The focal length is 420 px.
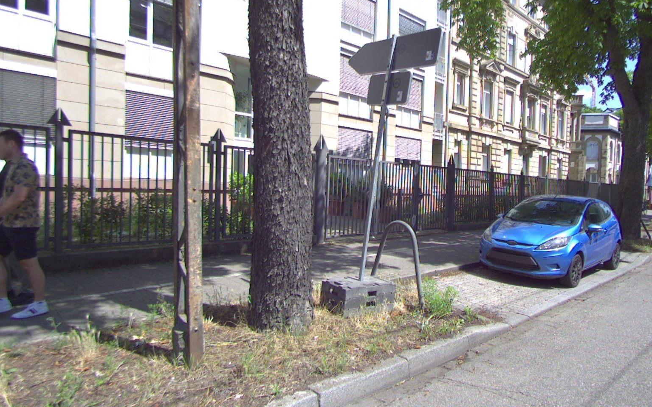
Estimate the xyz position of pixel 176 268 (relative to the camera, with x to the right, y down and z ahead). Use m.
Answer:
(-2.30, 0.97, 6.67)

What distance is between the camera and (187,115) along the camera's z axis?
10.0ft

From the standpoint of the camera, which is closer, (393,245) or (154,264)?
(154,264)

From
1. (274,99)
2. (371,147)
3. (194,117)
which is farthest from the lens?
(371,147)

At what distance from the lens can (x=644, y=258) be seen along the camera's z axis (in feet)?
31.1

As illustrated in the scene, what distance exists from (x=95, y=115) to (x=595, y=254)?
1236cm

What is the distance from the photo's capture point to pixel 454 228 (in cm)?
1309

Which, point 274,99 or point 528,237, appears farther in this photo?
point 528,237

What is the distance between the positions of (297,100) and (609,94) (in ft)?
37.6

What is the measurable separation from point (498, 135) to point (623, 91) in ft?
51.2

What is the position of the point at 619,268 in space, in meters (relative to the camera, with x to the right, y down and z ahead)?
(6.05, 1.29, 8.41)

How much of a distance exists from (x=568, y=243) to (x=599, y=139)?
45.0m

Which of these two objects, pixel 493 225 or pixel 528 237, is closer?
pixel 528 237

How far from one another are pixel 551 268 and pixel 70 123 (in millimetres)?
7744

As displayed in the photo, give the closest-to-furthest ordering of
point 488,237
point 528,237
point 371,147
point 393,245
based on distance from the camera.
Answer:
1. point 528,237
2. point 488,237
3. point 393,245
4. point 371,147

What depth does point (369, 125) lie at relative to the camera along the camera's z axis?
61.8 feet

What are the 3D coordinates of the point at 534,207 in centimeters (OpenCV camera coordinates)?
(407, 7, 803)

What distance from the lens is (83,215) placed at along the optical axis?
698 cm

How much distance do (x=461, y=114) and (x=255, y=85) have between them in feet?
72.9

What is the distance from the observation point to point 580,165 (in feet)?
144

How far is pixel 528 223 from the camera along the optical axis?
24.3 ft

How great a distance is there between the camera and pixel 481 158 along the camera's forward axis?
25.2m

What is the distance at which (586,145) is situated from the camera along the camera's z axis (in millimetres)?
43433
